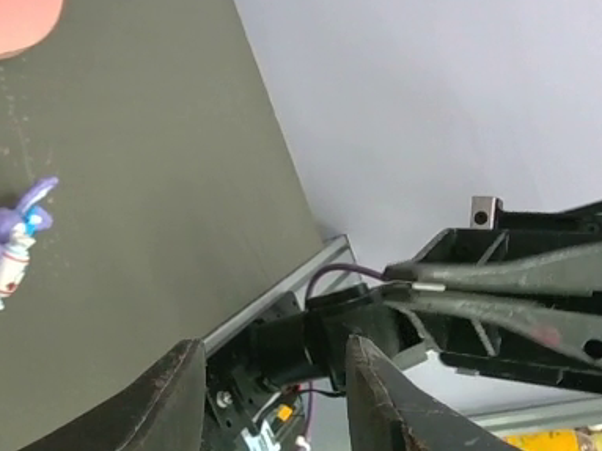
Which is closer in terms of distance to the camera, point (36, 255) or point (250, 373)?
point (36, 255)

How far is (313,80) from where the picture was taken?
31.27 inches

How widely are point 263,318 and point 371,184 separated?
0.294 m

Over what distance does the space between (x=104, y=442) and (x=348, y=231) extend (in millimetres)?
758

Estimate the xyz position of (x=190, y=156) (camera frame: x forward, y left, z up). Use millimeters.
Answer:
(568, 102, 63)

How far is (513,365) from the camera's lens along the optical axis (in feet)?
0.834

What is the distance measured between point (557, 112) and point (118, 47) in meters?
0.480

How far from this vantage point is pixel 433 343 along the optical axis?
26.2 centimetres

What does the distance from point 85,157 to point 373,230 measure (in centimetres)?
45.7

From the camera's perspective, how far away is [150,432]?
0.278 ft

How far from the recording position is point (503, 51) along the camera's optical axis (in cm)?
71.3

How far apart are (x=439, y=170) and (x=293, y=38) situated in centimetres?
24.6

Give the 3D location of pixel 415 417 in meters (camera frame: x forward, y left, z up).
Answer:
(0.092, -0.017, -0.029)

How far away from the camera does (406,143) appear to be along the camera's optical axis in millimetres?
776

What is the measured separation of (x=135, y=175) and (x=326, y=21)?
15.27 inches

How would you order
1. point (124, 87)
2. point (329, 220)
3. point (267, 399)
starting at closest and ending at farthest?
point (124, 87)
point (267, 399)
point (329, 220)

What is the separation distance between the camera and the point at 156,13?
0.586 meters

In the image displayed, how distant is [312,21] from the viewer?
77.8 cm

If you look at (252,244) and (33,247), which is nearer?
(33,247)

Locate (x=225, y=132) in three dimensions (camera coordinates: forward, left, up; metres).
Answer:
(0.638, 0.078, 0.095)

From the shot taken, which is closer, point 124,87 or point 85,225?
point 85,225

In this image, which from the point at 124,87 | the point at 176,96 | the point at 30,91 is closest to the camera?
the point at 30,91

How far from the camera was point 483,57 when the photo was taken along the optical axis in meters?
0.723
